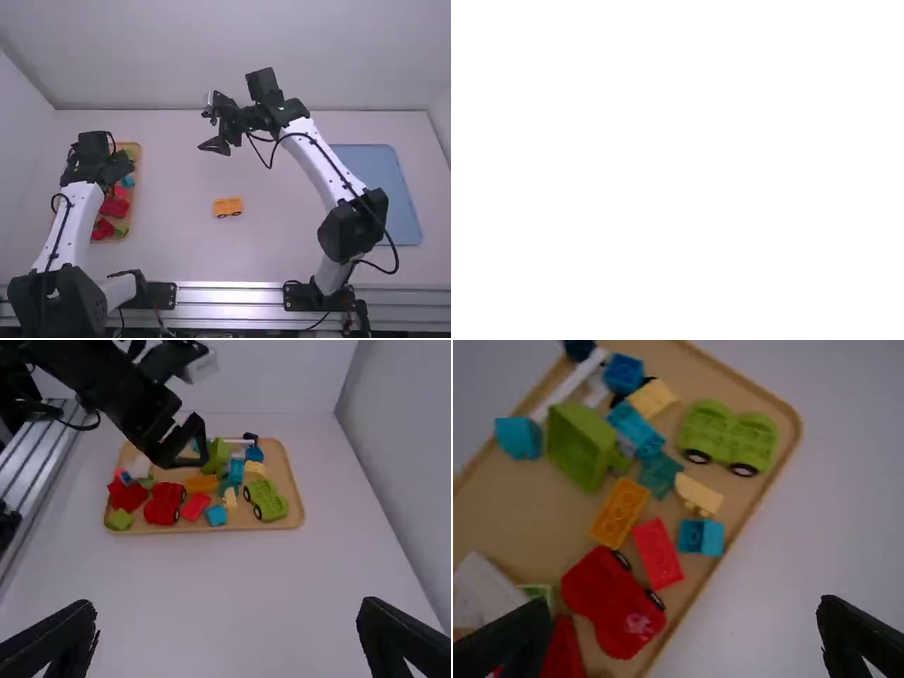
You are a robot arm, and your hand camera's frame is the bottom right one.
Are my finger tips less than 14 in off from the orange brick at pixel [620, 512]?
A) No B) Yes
B) Yes
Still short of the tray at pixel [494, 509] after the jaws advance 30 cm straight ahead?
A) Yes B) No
B) No
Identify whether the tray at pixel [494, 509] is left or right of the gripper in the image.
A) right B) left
B) left
